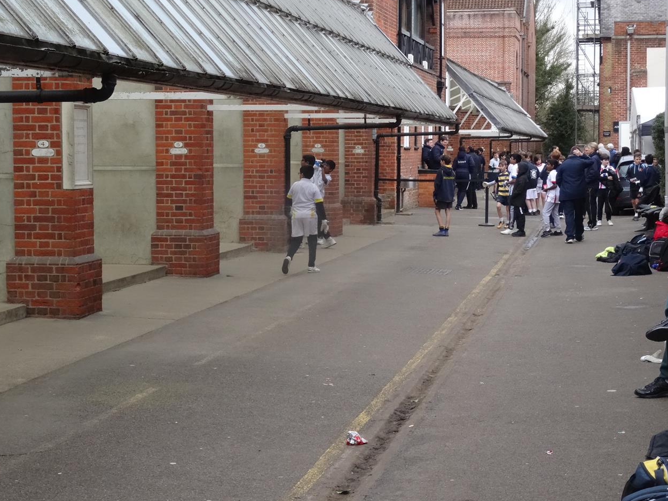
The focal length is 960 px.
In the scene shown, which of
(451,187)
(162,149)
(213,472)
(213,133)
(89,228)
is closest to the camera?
(213,472)

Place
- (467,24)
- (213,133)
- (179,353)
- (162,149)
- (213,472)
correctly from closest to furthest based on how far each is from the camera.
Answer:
(213,472) < (179,353) < (162,149) < (213,133) < (467,24)

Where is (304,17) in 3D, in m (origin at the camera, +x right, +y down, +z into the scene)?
(-0.45, -3.53, 14.58)

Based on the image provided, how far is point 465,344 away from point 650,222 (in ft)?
31.6

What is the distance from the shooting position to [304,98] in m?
11.0

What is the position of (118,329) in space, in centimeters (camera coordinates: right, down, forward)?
(-226, 83, 1011)

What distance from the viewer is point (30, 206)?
10632 millimetres

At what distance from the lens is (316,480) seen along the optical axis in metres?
5.58

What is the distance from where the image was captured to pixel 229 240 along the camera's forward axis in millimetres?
17821

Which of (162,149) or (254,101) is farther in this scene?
(254,101)

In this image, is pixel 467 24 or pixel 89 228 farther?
pixel 467 24

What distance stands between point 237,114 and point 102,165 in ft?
12.7

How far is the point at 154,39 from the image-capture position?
8.37 m

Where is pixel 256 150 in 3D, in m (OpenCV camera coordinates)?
(-1.41, -1.83, 17.57)

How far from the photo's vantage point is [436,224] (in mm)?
24521

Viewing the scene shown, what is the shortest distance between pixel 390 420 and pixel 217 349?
2771 mm

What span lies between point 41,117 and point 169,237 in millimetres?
3847

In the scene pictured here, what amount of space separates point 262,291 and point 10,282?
3477 millimetres

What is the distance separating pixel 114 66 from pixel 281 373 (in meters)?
2.90

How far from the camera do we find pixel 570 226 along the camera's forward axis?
776 inches

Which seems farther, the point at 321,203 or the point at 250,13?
the point at 321,203

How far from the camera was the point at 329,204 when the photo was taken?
821 inches

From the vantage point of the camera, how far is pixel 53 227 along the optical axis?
10.6 meters
